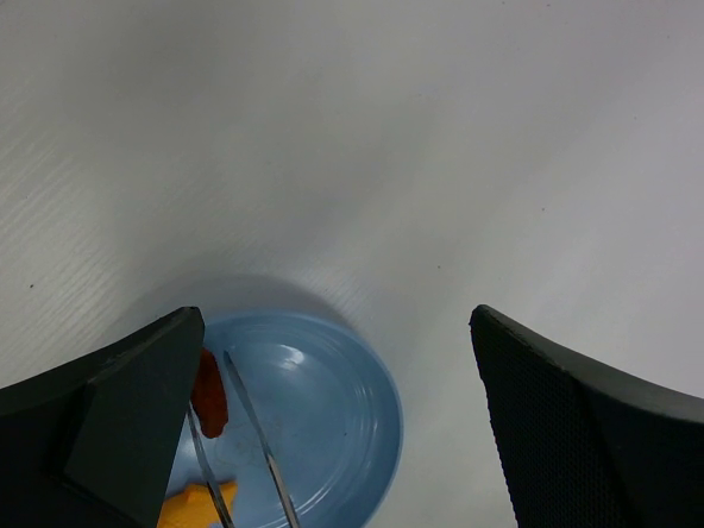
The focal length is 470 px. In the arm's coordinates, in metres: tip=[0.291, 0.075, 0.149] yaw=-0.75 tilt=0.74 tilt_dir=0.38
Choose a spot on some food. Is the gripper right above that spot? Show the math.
Food: at (208, 394)
Spot straight below the gripper: (254, 245)
Offset right in the image ≈ -0.033 m
Offset up in the image ≈ -0.081 m
Image right, in the arm's axes = (cos(yaw), sin(yaw)) = (cos(-0.75), sin(-0.75)) = (0.732, -0.682)
Image up, in the arm's axes = (-sin(yaw), cos(yaw)) = (0.682, 0.732)
Move = offset right × image right + offset up × image up = -0.033 × (0.732, -0.682) + (-0.081) × (0.682, 0.732) = (-0.079, -0.037) m
Goal = tip + move = (0.291, 0.075) + (-0.079, -0.037) = (0.212, 0.038) m
Length of the move = √((-0.079)² + (-0.037)²) = 0.087 m
Lined up (within 0.02 m)? 0.087 ≥ 0.02, so no
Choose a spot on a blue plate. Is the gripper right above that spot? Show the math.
Blue plate: at (321, 390)
Spot straight below the gripper: (254, 245)
Offset right in the image ≈ 0.039 m
Offset up in the image ≈ -0.099 m
Image right, in the arm's axes = (cos(yaw), sin(yaw)) = (cos(-0.75), sin(-0.75)) = (0.732, -0.682)
Image up, in the arm's axes = (-sin(yaw), cos(yaw)) = (0.682, 0.732)
Move = offset right × image right + offset up × image up = 0.039 × (0.732, -0.682) + (-0.099) × (0.682, 0.732) = (-0.039, -0.099) m
Goal = tip + move = (0.291, 0.075) + (-0.039, -0.099) = (0.252, -0.024) m
Length of the move = √((-0.039)² + (-0.099)²) = 0.106 m
Lined up (within 0.02 m)? 0.106 ≥ 0.02, so no
